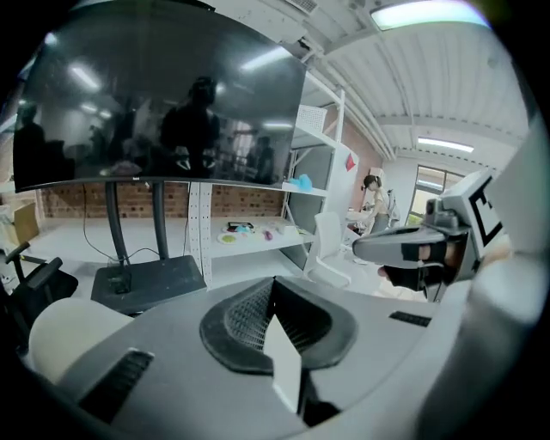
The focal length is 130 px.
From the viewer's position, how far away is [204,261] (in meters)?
0.66

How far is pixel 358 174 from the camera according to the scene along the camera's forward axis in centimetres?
244.3

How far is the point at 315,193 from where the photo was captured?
936 mm

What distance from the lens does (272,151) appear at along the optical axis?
0.53 metres

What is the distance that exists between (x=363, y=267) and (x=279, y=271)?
1595 millimetres

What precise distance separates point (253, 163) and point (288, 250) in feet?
3.88

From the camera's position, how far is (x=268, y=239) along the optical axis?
3.002 feet

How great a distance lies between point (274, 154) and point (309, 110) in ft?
2.08

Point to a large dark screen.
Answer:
[155, 94]

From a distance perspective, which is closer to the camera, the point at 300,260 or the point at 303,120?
the point at 303,120

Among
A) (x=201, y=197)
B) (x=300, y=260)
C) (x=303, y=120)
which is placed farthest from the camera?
(x=300, y=260)

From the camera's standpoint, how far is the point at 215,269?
106.4cm

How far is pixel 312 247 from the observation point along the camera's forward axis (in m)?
1.18

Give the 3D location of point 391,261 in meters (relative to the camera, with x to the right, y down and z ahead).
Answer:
(0.117, 0.044, 0.099)

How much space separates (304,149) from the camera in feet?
4.09

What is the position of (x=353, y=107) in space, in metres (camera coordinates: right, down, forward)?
(1.211, -1.664, 1.423)

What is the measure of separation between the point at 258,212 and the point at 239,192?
319 mm

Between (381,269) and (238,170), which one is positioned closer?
(381,269)
